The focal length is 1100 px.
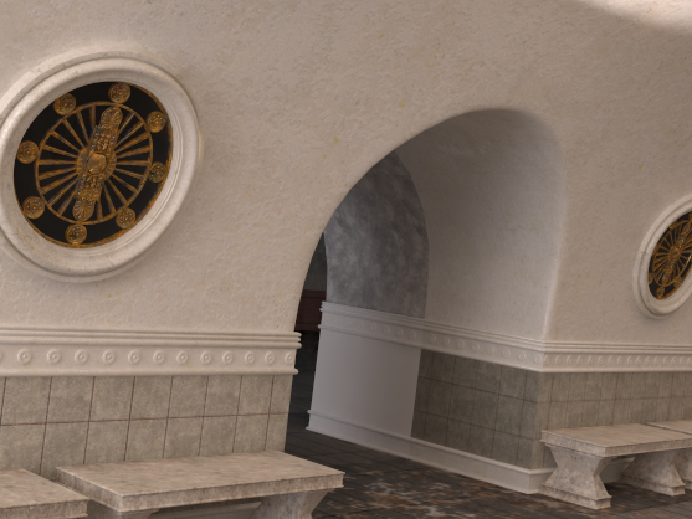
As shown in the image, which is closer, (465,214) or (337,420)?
(465,214)

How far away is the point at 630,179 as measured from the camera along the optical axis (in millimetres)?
8768

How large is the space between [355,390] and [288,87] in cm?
465

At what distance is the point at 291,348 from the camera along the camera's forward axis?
6829 millimetres

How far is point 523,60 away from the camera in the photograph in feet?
23.0

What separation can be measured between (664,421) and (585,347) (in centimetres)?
164

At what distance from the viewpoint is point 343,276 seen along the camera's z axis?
10429 mm

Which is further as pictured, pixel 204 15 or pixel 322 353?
pixel 322 353

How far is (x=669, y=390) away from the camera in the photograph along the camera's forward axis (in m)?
10.3

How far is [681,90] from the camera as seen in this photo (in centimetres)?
818

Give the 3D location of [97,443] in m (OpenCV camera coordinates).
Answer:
(-1.31, 0.98, 5.94)

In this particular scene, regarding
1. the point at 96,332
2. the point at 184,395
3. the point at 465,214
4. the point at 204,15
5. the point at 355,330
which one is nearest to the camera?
the point at 204,15

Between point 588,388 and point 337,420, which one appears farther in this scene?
point 337,420

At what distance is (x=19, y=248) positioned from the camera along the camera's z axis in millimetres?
5389

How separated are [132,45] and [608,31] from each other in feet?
10.8

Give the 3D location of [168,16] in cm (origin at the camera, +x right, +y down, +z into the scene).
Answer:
(-86, -118, 538)

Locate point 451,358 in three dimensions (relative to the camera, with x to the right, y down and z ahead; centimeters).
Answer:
(91, 85, 943)

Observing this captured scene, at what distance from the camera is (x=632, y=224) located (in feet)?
30.1

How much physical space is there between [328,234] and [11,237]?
213 inches

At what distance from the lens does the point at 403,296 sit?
9.89m

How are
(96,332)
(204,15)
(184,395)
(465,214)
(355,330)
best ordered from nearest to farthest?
(204,15) < (96,332) < (184,395) < (465,214) < (355,330)

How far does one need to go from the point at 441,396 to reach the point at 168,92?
473 cm

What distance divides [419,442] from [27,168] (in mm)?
4857
